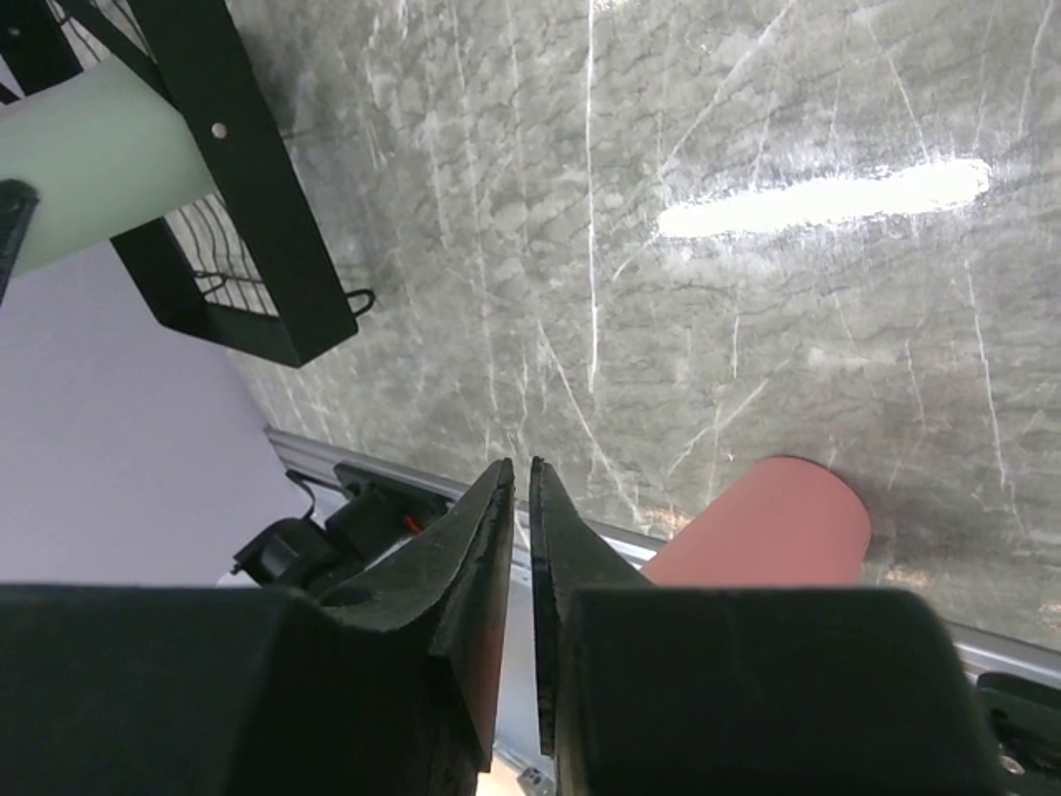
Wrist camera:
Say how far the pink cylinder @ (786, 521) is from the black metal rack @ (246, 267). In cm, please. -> about 51.3cm
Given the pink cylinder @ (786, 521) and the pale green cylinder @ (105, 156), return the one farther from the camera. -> the pale green cylinder
